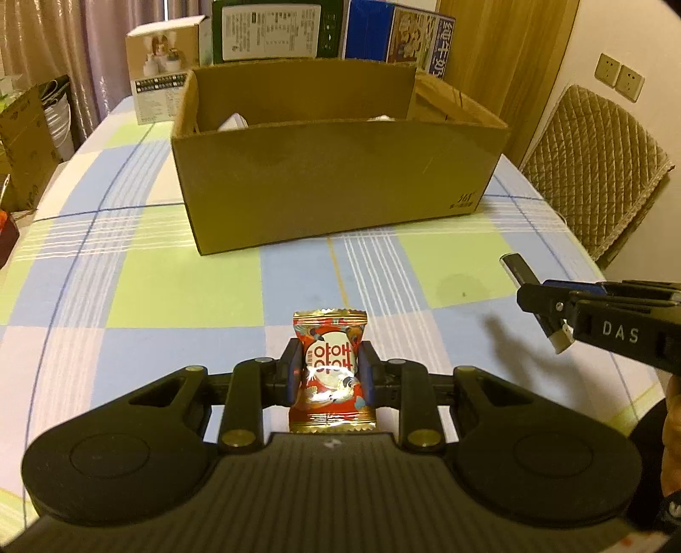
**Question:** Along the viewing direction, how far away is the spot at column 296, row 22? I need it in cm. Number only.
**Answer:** 37.5

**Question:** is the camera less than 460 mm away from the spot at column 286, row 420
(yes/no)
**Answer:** Yes.

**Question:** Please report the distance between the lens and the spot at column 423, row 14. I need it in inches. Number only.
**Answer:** 17.4

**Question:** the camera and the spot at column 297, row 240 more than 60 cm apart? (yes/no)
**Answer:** No.

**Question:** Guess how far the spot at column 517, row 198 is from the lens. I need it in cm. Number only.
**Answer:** 43.4

